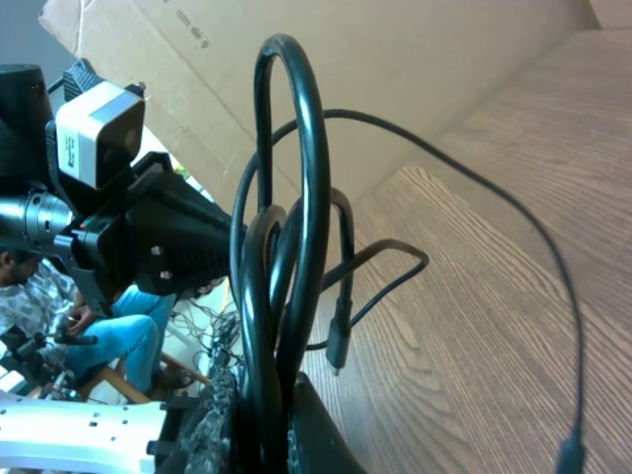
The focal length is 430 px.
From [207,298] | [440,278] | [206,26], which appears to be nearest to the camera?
[440,278]

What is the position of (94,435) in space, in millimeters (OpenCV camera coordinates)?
(-210, 188, 386)

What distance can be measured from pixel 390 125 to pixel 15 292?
1.401 m

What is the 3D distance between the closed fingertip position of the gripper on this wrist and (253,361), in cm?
1.9

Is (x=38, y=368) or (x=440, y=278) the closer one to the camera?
(x=440, y=278)

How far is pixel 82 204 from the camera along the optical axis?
0.235 meters

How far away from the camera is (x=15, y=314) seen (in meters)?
1.371

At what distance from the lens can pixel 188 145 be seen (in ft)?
2.744

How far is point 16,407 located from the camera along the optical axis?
15.33 inches

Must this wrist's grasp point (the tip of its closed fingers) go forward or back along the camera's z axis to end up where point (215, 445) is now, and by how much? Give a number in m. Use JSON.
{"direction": "back", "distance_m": 0.035}

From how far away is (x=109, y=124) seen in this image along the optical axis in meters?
0.200

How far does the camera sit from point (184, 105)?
80.6 centimetres

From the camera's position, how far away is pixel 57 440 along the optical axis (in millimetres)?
377

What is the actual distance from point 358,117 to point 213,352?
1.788 m

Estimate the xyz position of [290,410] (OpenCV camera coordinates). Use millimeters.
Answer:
(-5, 31, 76)

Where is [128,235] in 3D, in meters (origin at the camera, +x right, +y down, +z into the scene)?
(-0.107, -0.001, 0.236)

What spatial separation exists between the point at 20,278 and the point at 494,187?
5.143 ft

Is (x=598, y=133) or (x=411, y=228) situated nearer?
(x=598, y=133)

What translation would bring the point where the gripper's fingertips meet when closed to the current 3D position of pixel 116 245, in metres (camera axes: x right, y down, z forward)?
(-0.104, -0.030, 0.137)

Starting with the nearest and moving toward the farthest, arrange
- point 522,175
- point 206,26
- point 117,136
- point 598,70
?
1. point 117,136
2. point 522,175
3. point 598,70
4. point 206,26

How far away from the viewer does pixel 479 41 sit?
0.850 m

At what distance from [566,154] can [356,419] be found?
1.456 ft

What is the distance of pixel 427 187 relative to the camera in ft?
2.560

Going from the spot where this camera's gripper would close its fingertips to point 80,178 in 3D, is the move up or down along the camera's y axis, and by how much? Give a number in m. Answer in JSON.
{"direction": "up", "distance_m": 0.065}

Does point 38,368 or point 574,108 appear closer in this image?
point 574,108

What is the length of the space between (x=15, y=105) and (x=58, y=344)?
4.597 feet

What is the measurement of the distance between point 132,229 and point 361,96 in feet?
2.298
